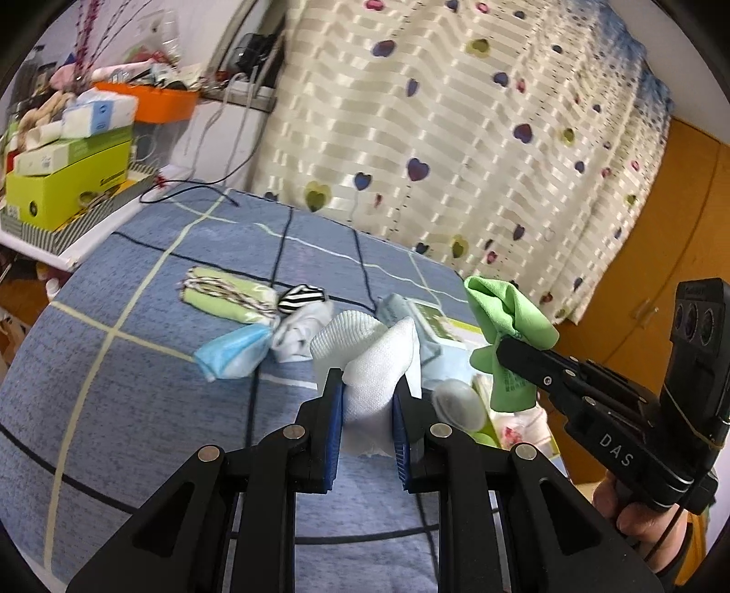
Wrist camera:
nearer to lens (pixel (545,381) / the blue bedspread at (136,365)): pixel (545,381)
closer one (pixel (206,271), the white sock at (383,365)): the white sock at (383,365)
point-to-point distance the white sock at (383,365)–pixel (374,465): 7.6in
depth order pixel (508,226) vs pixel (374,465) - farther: pixel (508,226)
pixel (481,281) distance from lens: 5.7in
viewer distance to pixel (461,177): 26.7in
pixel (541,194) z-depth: 30.3in
